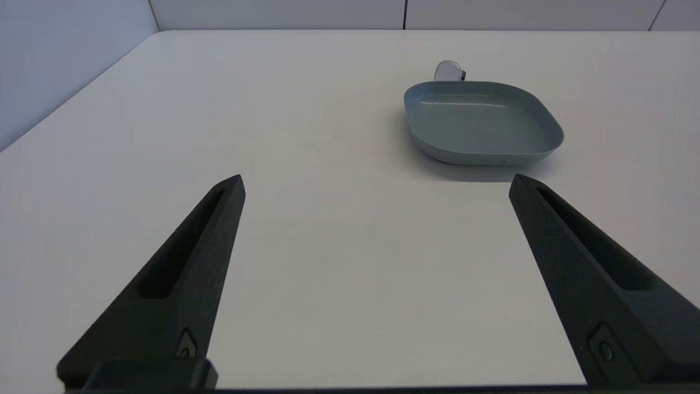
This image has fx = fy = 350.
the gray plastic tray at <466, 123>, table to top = 2.3 centimetres
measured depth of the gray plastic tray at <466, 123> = 34.6 centimetres
